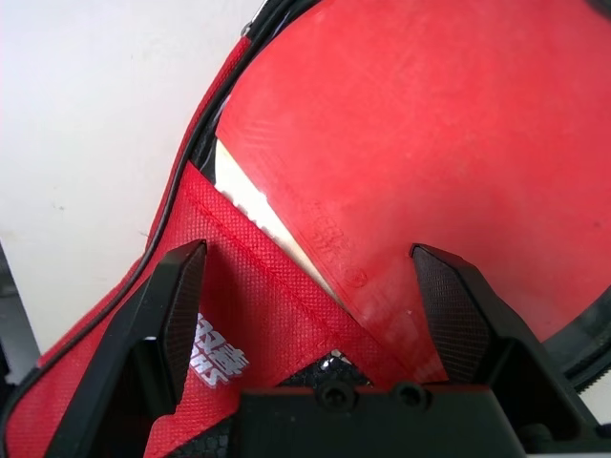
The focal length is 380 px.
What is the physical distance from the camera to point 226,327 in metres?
0.125

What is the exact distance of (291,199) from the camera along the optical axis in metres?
0.129

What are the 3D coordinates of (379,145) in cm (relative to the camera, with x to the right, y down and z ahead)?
(2.7, -2.8, 12.7)

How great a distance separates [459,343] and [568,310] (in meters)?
0.056

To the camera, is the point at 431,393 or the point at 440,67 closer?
the point at 431,393

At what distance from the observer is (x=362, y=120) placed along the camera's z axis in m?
0.129

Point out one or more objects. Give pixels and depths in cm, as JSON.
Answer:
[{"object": "ping-pong paddle", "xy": [419, 144], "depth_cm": 12.6}]

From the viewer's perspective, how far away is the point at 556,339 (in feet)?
0.405

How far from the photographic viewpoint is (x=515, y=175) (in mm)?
123

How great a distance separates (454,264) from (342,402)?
55 millimetres

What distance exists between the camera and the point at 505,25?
0.404 feet

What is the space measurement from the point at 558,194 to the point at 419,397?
9.5 centimetres

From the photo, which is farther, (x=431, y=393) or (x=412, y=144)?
(x=412, y=144)

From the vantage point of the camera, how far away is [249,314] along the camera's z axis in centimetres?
12.4

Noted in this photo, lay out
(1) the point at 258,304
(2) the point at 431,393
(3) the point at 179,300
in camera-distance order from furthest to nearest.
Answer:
(1) the point at 258,304 → (3) the point at 179,300 → (2) the point at 431,393

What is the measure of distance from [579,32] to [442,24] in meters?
0.043

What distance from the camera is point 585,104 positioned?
119 mm

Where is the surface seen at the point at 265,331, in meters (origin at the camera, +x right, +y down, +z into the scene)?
(-0.011, 0.034, 0.123)
